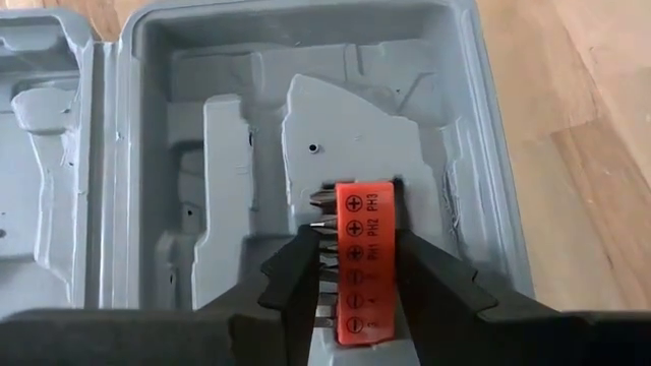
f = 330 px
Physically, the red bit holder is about 4 centimeters in length.
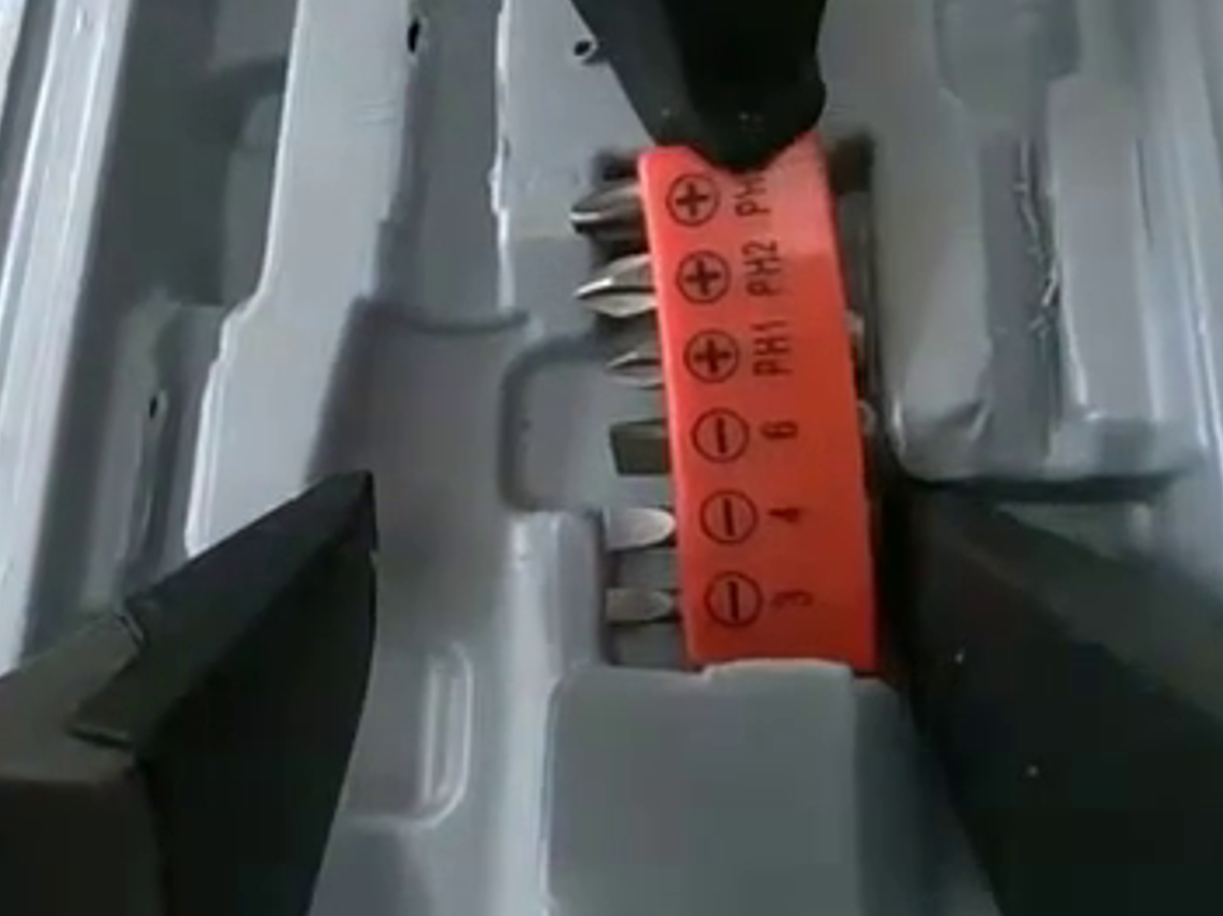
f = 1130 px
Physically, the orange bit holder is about 4 centimeters in length.
